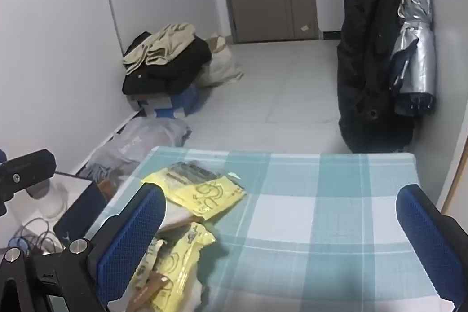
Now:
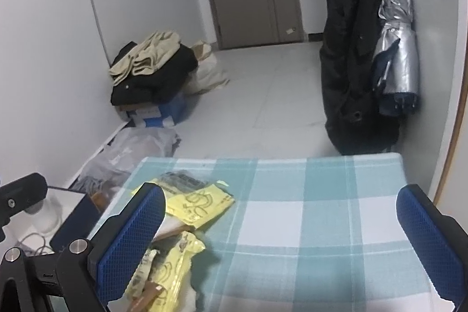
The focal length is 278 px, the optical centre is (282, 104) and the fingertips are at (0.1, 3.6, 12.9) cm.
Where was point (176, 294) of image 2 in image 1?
[182, 286]
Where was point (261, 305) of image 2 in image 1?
[268, 301]
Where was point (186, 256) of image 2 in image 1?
[194, 247]
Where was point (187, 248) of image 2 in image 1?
[196, 239]
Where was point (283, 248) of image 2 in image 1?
[293, 244]
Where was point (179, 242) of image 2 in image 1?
[188, 233]
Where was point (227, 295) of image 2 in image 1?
[233, 289]
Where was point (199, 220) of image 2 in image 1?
[208, 212]
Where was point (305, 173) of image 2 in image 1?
[318, 168]
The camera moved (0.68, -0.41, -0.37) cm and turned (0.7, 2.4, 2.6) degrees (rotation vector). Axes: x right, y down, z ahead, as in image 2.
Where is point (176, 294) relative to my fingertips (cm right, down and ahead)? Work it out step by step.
In image 1: (182, 286)
Lens distortion: too large to triangulate
Depth by eye ≈ 18.4 cm
Right of the camera ≈ -9.1 cm
Down from the camera ≈ 16.3 cm
From the fingertips = (right, down, depth) − fingertips = (-9.1, 16.3, 18.4) − (0.1, 3.6, 12.9) = (-9.2, 12.7, 5.5) cm
Between the fingers? no
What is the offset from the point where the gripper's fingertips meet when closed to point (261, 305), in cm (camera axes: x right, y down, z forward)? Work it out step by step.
In image 1: (268, 301)
Lens distortion: too large to triangulate
Depth by eye ≈ 21.7 cm
Right of the camera ≈ -2.0 cm
Down from the camera ≈ 19.4 cm
From the fingertips = (right, down, depth) − fingertips = (-2.0, 19.4, 21.7) − (0.1, 3.6, 12.9) = (-2.1, 15.8, 8.8) cm
Between the fingers? no
